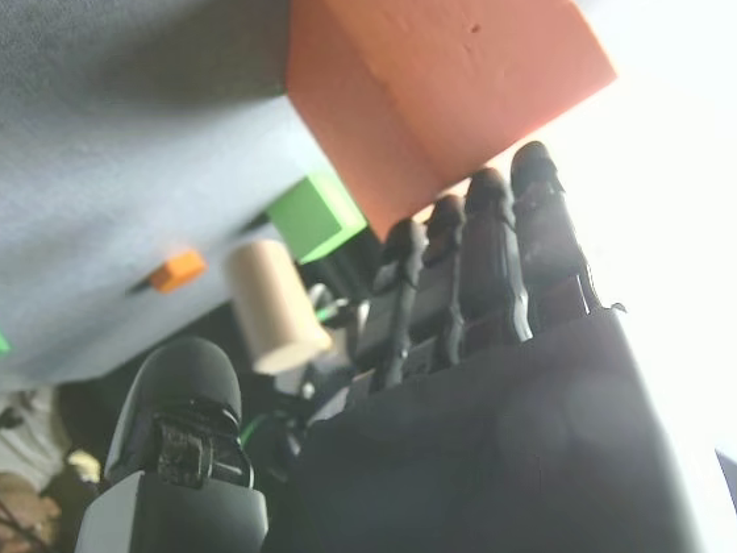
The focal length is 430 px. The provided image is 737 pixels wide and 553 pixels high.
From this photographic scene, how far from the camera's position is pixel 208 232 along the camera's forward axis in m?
0.41

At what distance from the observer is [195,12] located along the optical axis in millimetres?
171

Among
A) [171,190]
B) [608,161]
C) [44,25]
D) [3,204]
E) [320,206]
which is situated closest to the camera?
[44,25]

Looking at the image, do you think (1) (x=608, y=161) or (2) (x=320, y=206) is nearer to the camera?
(2) (x=320, y=206)

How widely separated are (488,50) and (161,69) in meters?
0.13

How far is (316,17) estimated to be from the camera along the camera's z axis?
0.18 meters

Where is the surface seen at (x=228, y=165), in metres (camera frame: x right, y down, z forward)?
(-0.093, -0.074, 0.307)

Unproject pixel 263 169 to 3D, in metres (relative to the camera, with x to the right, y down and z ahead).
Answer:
(-0.081, -0.083, 0.355)

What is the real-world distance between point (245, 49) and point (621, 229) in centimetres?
60.9

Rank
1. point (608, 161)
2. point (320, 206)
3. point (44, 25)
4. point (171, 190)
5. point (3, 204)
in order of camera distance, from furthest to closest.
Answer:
1. point (608, 161)
2. point (320, 206)
3. point (171, 190)
4. point (3, 204)
5. point (44, 25)

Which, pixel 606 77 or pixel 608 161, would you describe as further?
pixel 608 161

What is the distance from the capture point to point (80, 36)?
0.15 m

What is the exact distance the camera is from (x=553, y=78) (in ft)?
0.59

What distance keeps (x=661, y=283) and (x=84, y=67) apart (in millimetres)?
726

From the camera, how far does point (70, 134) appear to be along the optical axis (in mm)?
189

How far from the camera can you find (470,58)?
0.17 meters

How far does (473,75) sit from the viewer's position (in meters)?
0.17

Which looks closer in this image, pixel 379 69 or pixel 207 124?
pixel 379 69

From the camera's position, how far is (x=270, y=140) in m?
0.31

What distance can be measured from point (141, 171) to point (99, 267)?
0.406 ft

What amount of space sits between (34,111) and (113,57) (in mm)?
34

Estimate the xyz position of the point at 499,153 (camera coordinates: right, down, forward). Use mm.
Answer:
(52, -48, 170)

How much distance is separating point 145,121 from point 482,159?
0.15m
